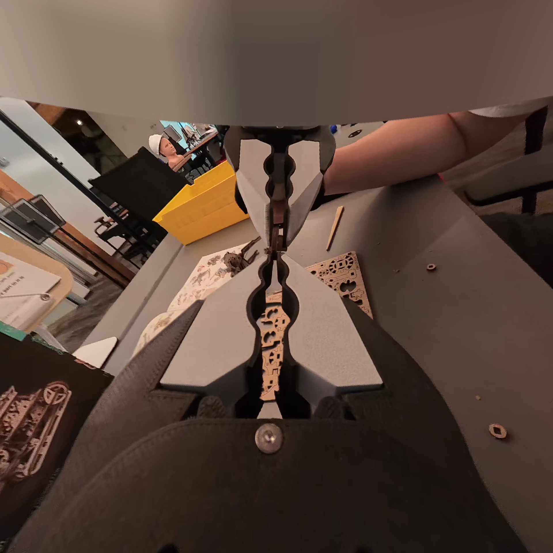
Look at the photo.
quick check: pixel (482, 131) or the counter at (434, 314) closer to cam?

Looks like the counter at (434, 314).

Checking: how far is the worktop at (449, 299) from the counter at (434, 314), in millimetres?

Somewhere around 19 millimetres.

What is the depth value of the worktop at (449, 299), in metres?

I'd say 0.198 metres.

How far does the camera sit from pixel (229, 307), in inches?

Depth: 3.6 inches.

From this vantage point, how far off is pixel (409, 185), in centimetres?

I'd say 33.6 centimetres.

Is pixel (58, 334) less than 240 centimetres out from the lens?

Nope.

